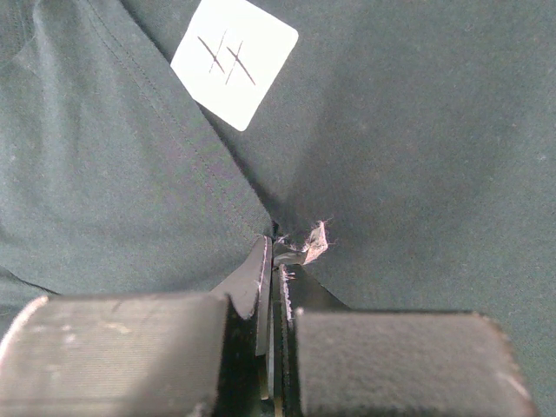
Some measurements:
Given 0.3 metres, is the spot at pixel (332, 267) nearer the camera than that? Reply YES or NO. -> YES
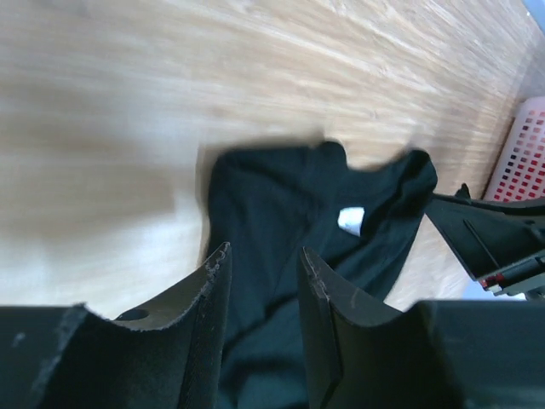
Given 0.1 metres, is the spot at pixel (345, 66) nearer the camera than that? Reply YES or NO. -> NO
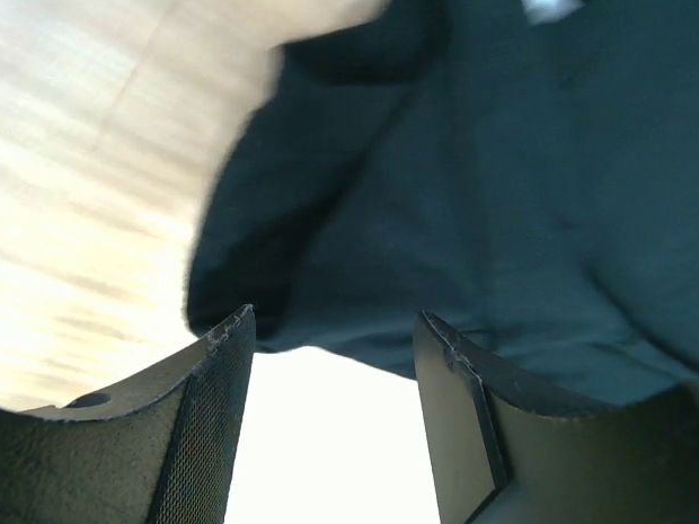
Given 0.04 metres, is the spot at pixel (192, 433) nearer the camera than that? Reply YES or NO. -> NO
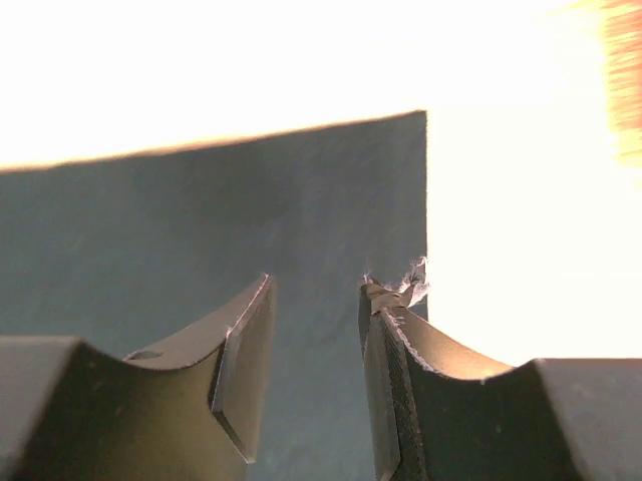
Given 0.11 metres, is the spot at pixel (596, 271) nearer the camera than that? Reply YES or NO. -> NO
